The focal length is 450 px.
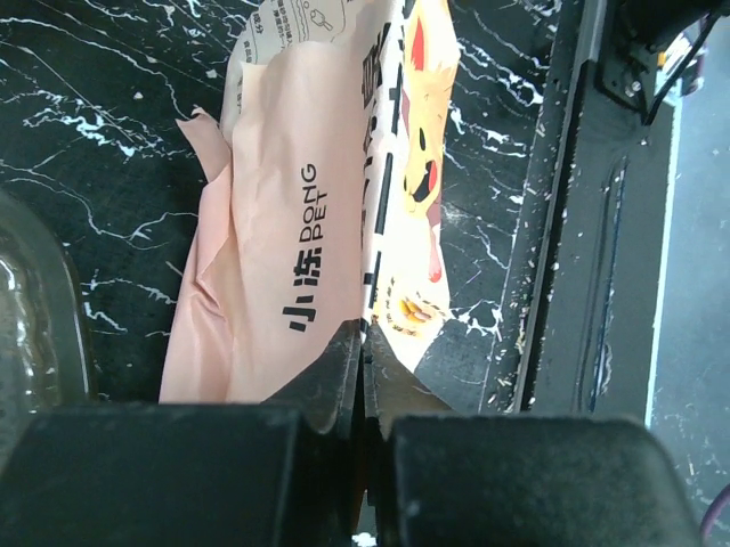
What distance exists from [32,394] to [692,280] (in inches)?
20.54

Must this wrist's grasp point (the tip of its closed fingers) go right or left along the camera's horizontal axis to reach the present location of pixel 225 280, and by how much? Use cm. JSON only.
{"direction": "left", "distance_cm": 6.0}

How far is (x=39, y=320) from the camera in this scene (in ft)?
0.545

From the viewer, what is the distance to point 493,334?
342 mm

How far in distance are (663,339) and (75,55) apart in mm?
505

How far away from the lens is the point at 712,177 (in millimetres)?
473

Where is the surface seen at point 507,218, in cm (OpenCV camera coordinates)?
(11.5, -4.9, 36.4)

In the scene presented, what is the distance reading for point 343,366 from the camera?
0.103 meters

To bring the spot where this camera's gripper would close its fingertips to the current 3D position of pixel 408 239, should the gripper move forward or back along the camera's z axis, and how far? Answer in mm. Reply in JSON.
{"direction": "forward", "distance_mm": 53}

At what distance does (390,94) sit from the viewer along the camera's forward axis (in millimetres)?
137

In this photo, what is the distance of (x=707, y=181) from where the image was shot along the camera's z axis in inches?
18.44

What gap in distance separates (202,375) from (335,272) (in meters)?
0.092

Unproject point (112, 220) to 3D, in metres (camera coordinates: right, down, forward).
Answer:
(-0.148, -0.033, 0.257)

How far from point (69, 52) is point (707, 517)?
589 millimetres

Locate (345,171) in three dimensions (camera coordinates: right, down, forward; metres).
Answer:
(-0.008, -0.040, 0.168)

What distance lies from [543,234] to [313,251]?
0.922 ft

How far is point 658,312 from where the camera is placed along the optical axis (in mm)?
407

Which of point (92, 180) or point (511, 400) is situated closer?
point (92, 180)

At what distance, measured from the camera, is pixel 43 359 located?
0.165 m

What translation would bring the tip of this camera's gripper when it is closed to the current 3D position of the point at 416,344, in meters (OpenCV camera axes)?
(0.022, 0.007, 0.027)

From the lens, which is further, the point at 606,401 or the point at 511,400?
the point at 606,401

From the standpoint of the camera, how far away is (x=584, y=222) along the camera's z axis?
0.396 meters

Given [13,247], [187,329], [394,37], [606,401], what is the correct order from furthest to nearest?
[606,401] > [187,329] > [13,247] > [394,37]

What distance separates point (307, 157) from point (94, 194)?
0.509 feet

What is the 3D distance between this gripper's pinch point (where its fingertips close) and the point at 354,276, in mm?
21

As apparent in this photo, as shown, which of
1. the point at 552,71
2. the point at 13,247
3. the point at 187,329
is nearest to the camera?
the point at 13,247

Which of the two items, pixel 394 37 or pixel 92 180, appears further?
pixel 92 180
